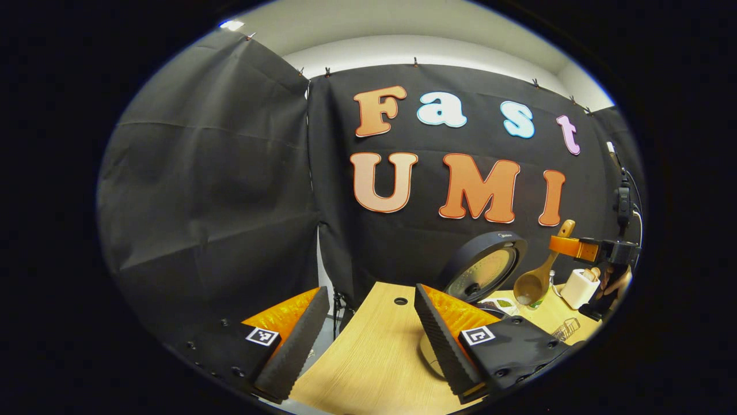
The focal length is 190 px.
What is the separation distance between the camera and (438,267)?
2.658ft

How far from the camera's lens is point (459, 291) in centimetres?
35.4

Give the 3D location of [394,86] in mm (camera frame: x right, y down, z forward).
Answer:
(126, -726, 745)

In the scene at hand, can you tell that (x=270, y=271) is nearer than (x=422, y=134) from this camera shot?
Yes

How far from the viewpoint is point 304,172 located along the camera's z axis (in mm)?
918

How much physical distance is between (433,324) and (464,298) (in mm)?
373

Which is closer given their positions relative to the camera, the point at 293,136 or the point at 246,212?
the point at 246,212

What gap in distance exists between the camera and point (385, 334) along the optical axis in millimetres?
474

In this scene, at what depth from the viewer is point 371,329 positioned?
0.495 metres

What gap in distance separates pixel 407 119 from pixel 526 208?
0.738 meters

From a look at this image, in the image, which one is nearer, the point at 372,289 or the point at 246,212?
the point at 246,212

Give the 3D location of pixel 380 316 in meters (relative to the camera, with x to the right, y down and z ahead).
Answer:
(0.041, 0.451, 0.583)

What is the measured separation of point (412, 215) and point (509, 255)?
522 millimetres

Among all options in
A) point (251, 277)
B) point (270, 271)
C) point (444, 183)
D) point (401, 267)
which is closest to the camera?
point (251, 277)

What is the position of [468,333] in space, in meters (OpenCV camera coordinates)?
(0.050, 0.071, 0.062)

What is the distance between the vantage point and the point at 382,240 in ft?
2.992

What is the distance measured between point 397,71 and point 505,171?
2.645 feet

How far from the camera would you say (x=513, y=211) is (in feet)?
2.118

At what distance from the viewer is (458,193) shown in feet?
2.365

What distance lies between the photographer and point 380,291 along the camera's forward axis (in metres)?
0.783

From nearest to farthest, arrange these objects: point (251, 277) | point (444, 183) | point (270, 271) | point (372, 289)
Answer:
point (251, 277) → point (270, 271) → point (444, 183) → point (372, 289)

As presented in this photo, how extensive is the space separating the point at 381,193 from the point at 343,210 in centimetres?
25.6

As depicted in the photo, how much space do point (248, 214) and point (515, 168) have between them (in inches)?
43.80
